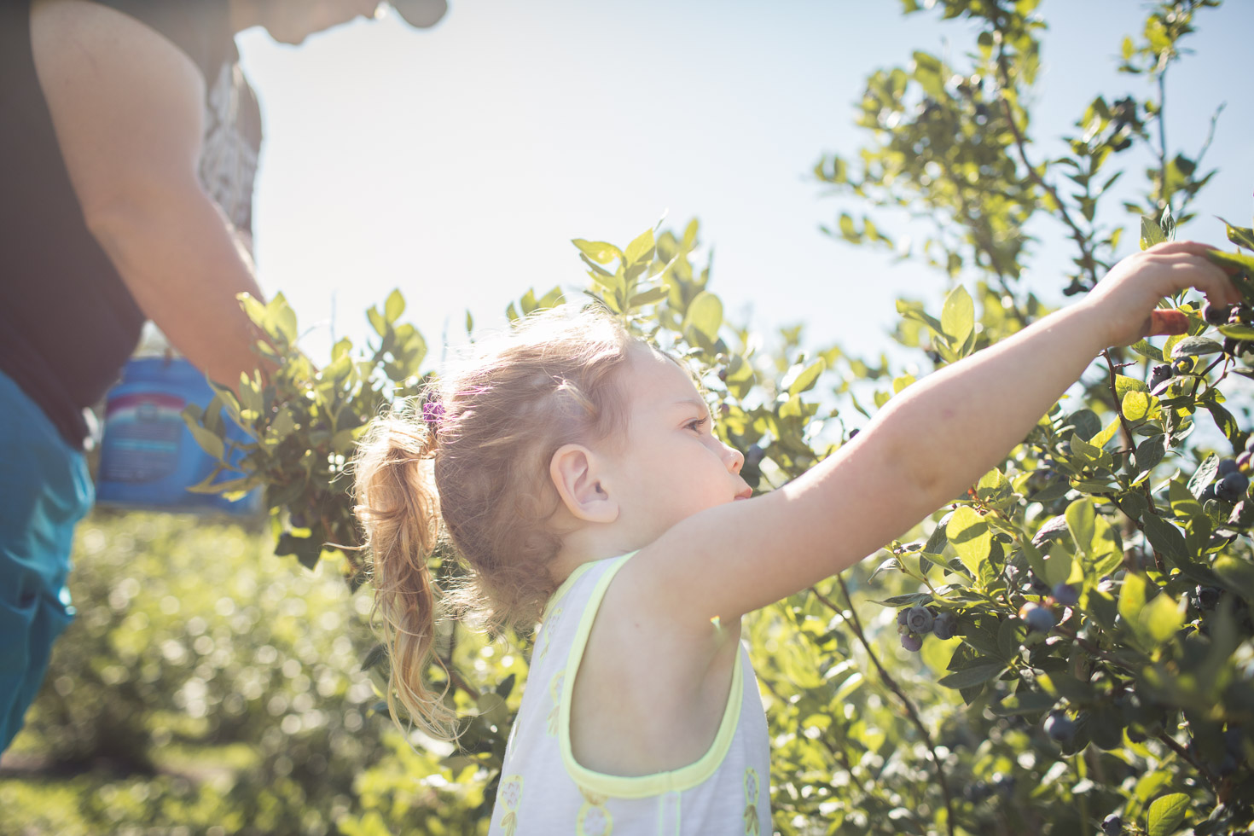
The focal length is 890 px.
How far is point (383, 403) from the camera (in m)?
1.031
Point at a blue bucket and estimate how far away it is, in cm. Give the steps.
Position in the image: (160, 443)
Edges: (130, 360), (186, 510)
Size in pixels = √((186 - 130)² + (510 - 360)²) = 160 px
Physical size ≈ 21.0 cm
Distance = focal length · physical size / size in pixels = 890 · 21.0 / 160 = 116.8 cm
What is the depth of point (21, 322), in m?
1.025
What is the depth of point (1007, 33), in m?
1.242
